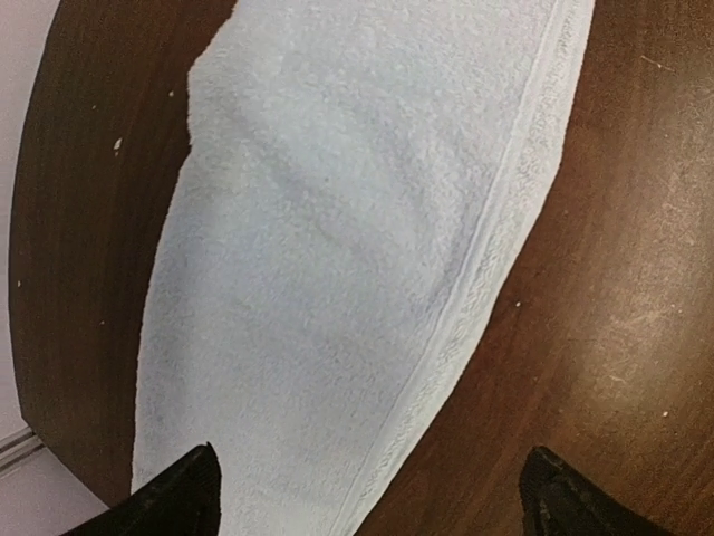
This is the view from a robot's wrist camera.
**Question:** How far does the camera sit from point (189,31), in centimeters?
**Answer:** ~17.5cm

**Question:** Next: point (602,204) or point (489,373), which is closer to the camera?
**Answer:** Point (602,204)

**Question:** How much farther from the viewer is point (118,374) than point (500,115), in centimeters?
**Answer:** ~9.2cm

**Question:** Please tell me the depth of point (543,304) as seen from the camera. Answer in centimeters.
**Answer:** ~15.4cm

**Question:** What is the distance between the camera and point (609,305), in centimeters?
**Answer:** ~14.6cm

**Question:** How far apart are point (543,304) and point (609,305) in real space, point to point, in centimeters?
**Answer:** ~3.3cm

